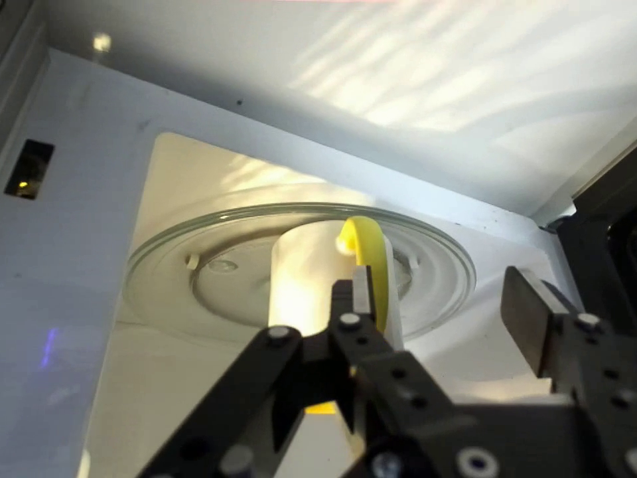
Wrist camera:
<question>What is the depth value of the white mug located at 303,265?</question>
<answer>It's roughly 0.28 meters from the lens.</answer>
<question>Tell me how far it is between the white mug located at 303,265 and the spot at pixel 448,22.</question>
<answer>Roughly 0.15 meters.</answer>
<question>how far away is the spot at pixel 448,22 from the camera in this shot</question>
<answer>Roughly 0.23 meters.</answer>
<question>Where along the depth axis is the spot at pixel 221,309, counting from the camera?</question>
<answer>I'd estimate 0.39 meters.</answer>
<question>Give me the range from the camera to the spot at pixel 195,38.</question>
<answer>Estimated at 0.24 meters.</answer>
